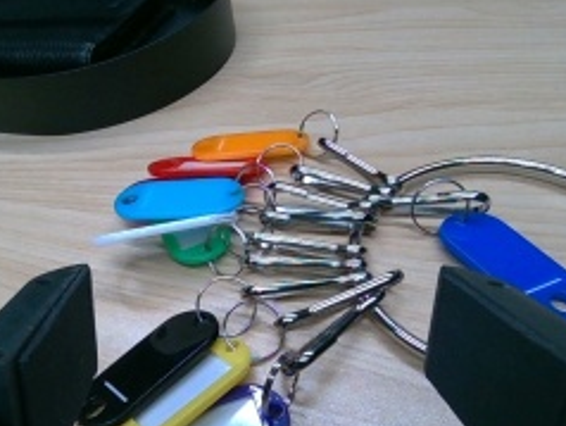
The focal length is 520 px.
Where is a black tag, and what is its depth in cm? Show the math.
Position in the image: (148, 365)
Edge pixels: (82, 425), (213, 314)
Size in the image = √((213 − 82)² + (425 − 314)²) = 172 px
Real size ≈ 4.7 cm
Distance = focal length × real size ÷ size in the image = 520 × 4.7 ÷ 172 = 14.2 cm
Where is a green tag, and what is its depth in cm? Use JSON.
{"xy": [196, 246], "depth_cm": 17.2}
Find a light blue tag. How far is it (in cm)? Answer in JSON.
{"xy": [179, 201], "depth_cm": 18.1}
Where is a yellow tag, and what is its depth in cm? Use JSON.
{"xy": [177, 401], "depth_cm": 13.3}
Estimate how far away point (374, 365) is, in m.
0.138
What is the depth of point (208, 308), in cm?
16.0
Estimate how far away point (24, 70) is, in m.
0.277
